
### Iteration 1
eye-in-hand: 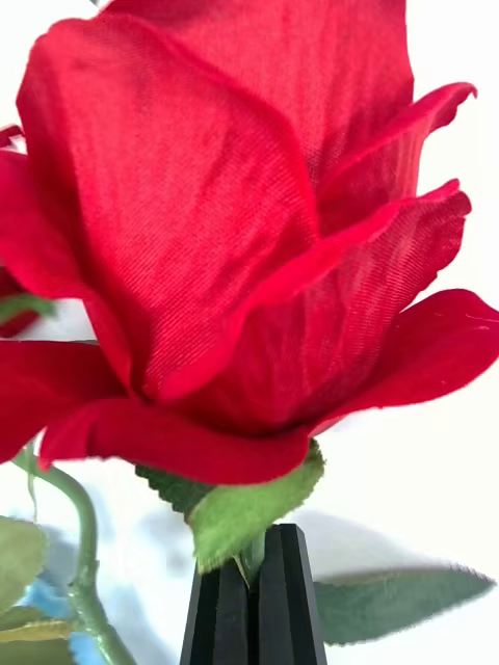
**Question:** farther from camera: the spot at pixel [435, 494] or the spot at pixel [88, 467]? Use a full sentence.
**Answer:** Between the spot at pixel [435, 494] and the spot at pixel [88, 467], the greater distance from the camera belongs to the spot at pixel [88, 467].

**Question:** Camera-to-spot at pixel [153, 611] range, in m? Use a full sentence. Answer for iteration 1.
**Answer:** The range from the camera to the spot at pixel [153, 611] is 0.140 meters.

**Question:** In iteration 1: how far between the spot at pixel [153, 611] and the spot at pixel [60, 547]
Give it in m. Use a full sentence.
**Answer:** distance from the spot at pixel [153, 611] to the spot at pixel [60, 547] is roughly 0.039 meters


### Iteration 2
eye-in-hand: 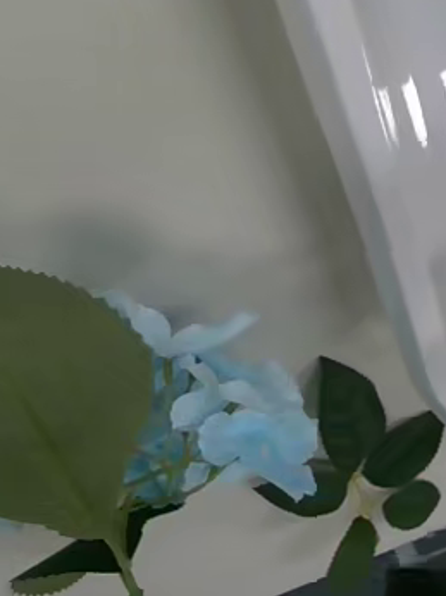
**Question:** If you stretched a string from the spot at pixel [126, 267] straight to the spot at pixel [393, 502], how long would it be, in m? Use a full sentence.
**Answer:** The 3D distance between the spot at pixel [126, 267] and the spot at pixel [393, 502] comes to 0.232 meters.

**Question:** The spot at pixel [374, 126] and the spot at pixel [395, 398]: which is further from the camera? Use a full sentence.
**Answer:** Of the spot at pixel [374, 126] and the spot at pixel [395, 398], the camera is farther from the spot at pixel [395, 398].


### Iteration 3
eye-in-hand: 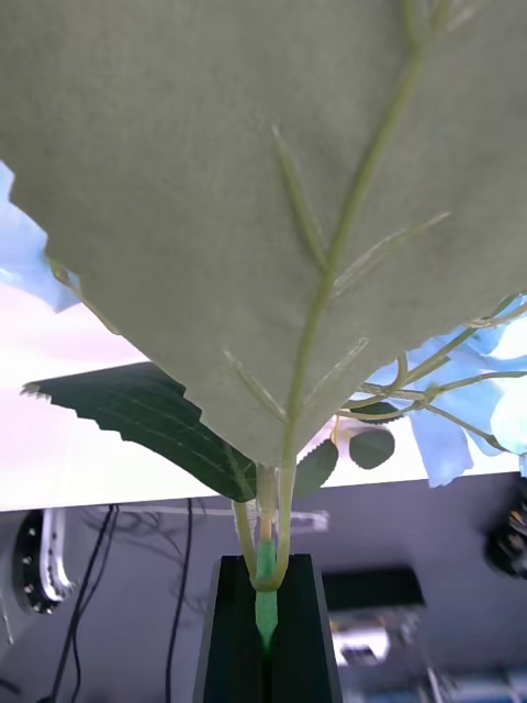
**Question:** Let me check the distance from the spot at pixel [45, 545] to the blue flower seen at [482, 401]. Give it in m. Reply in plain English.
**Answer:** Straight-line distance, the spot at pixel [45, 545] to the blue flower seen at [482, 401]: 0.542 meters.

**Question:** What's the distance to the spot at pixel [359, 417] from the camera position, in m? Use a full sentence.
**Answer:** In camera coordinates, the spot at pixel [359, 417] has a depth of 0.262 meters.

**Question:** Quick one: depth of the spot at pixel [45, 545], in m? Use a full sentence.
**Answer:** The spot at pixel [45, 545] lies at roughly 0.546 meters from the camera.

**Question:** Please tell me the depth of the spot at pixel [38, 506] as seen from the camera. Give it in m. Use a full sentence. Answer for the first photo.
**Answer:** The z-distance from the camera to the spot at pixel [38, 506] is 0.139 meters.

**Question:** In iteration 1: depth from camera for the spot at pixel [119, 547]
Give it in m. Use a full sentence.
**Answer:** From the lens, the spot at pixel [119, 547] is about 0.141 meters away.


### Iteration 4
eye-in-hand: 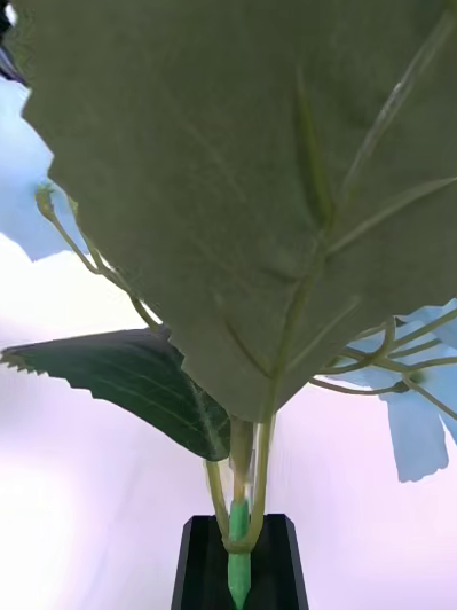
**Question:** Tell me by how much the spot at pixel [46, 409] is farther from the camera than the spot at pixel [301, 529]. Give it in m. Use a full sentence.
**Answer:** The spot at pixel [46, 409] sits deeper in the scene than the spot at pixel [301, 529], by 0.196 meters.

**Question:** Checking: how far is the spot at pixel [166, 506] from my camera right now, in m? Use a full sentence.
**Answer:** From the lens, the spot at pixel [166, 506] is about 0.386 meters away.

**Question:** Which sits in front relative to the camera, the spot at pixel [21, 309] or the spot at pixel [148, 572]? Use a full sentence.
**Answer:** Of the spot at pixel [21, 309] and the spot at pixel [148, 572], the camera is closer to the spot at pixel [148, 572].


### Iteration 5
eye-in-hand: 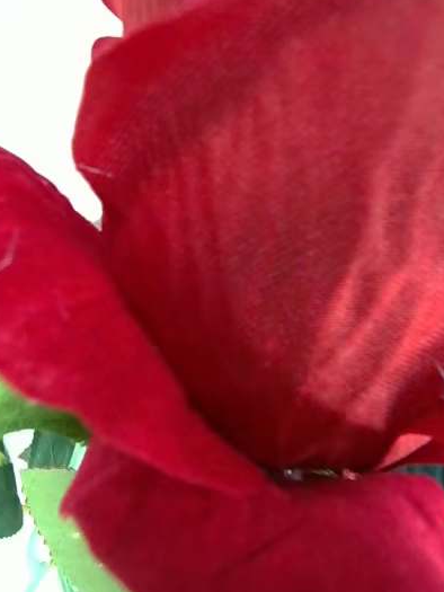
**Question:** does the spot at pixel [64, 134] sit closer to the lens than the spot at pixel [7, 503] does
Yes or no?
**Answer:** no

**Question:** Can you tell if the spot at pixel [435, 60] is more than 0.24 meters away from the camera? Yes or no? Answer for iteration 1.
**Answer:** no

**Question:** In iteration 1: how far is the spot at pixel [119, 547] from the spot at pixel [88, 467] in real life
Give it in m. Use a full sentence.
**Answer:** The distance separating the spot at pixel [88, 467] and the spot at pixel [119, 547] is roughly 0.031 meters.

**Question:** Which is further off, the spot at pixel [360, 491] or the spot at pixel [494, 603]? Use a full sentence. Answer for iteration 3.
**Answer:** Depth comparison of the spot at pixel [360, 491] and the spot at pixel [494, 603]: the farther is the spot at pixel [494, 603].

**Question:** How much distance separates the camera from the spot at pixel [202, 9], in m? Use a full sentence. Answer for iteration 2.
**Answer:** Seen from the camera, the spot at pixel [202, 9] lies at a depth of 0.223 meters.

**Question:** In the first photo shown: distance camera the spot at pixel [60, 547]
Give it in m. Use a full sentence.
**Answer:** The spot at pixel [60, 547] is at a depth of 0.139 meters.

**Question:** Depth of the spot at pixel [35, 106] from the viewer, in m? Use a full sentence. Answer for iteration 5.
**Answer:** The spot at pixel [35, 106] sits 0.252 meters from the camera.

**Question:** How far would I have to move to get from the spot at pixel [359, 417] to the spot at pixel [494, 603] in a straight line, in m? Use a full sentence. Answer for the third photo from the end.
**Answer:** distance from the spot at pixel [359, 417] to the spot at pixel [494, 603] is roughly 2.676 meters

